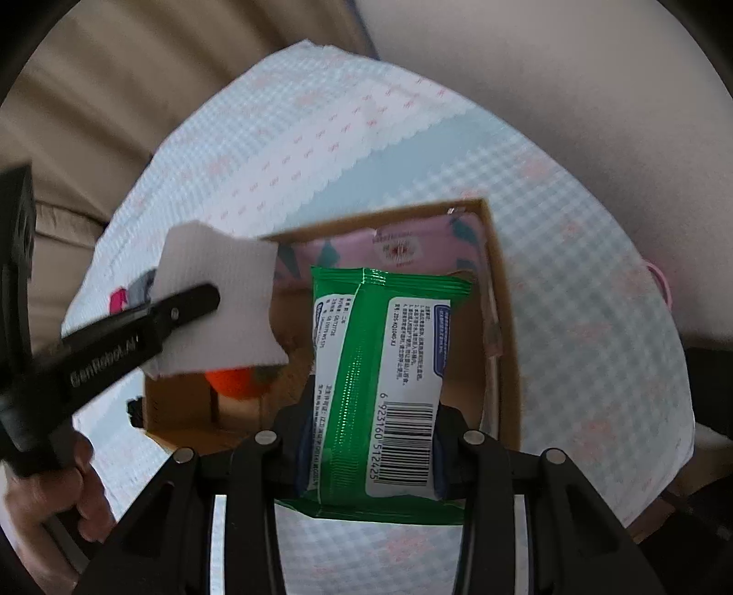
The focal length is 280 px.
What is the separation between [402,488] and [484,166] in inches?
11.41

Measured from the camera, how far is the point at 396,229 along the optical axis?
169 millimetres

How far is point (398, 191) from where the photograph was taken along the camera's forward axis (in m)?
0.27

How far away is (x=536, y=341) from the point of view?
0.20 metres

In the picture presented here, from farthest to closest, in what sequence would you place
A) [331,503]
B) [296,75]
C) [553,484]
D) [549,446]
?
[296,75] → [549,446] → [331,503] → [553,484]

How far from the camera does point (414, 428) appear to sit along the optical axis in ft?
0.27

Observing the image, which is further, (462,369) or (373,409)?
(462,369)

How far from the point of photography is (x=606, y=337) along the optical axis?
0.18 m

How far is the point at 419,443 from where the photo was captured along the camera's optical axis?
8.1 cm

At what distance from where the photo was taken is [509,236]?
0.742ft

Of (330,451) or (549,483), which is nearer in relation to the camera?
(549,483)

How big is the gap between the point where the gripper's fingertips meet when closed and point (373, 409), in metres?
0.04

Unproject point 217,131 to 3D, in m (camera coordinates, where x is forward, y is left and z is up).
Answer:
(0.405, 0.285, 0.340)

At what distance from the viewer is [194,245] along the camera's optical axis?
5.32 inches

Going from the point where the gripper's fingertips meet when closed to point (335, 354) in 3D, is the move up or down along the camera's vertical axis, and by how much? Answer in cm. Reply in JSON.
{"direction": "up", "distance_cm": 2.1}

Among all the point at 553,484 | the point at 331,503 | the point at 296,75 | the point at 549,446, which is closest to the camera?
the point at 553,484

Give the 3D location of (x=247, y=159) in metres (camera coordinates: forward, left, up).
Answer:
(0.355, 0.179, 0.227)

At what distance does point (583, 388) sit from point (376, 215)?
0.21 m

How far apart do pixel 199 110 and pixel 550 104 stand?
2.264 ft

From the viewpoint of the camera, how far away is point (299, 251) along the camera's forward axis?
19.6 centimetres

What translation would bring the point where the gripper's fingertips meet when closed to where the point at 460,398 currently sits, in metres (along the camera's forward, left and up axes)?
(0.071, -0.070, -0.032)

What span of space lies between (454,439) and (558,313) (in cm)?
18.4

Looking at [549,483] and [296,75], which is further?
[296,75]

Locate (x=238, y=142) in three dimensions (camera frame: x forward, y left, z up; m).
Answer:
(0.376, 0.213, 0.279)

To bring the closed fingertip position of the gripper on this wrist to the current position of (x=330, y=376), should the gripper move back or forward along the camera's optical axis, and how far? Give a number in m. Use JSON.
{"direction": "back", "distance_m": 0.039}

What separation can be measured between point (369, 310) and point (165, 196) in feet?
1.85

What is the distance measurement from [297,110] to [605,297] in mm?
467
